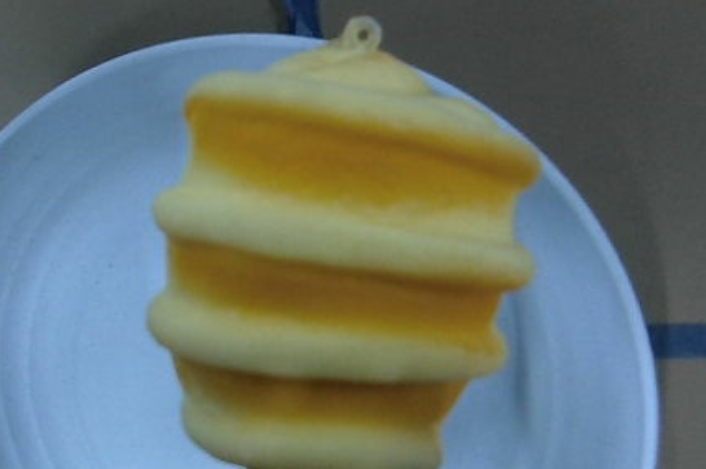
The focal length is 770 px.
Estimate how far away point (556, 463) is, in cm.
20.6
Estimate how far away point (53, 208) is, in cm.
22.1
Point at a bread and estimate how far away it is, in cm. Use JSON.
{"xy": [344, 281], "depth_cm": 12.0}
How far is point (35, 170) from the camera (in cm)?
21.1
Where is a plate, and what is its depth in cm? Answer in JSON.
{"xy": [33, 344], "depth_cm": 23.1}
